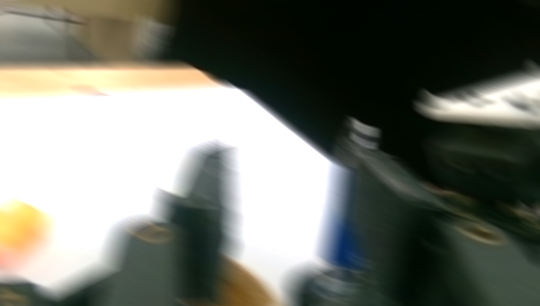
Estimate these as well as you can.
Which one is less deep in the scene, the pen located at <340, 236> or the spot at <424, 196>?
the spot at <424, 196>
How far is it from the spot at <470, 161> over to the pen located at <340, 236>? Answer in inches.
~3.1 in
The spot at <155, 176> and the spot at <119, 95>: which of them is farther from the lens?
the spot at <119, 95>
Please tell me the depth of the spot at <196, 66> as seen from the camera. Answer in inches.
~56.8 in
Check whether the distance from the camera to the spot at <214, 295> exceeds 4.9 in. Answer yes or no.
no
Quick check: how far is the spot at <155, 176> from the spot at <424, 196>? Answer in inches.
~12.8 in
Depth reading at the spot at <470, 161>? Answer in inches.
~7.1 in
